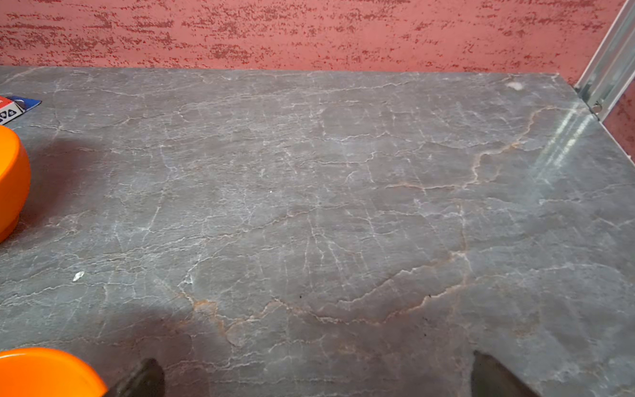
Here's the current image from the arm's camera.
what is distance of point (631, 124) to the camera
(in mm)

about 372 mm

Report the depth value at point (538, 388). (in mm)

about 181 mm

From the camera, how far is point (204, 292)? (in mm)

about 217 mm

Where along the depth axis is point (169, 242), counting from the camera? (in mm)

about 243 mm

